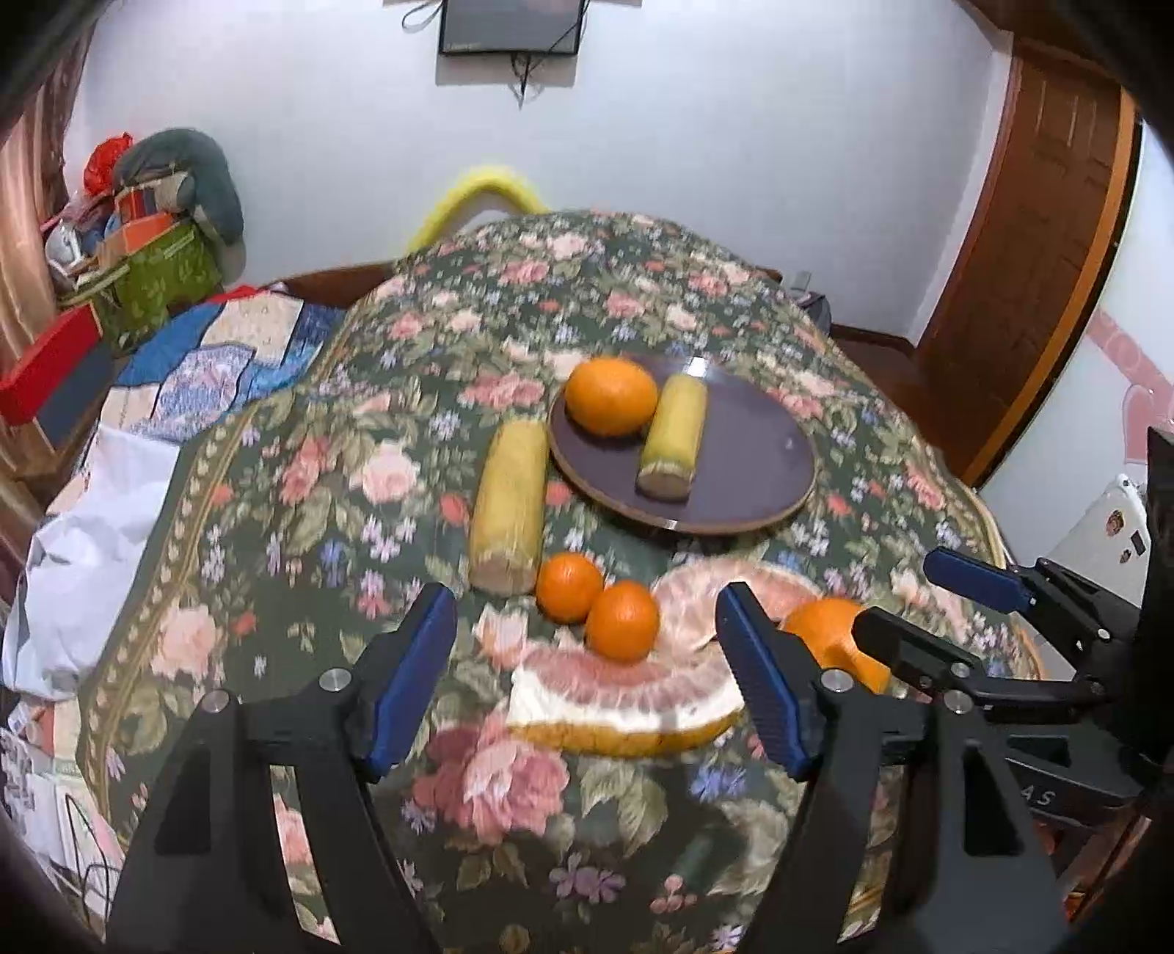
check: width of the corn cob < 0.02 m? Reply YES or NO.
NO
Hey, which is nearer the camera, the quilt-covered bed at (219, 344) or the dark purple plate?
The dark purple plate
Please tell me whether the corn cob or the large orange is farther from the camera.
The corn cob
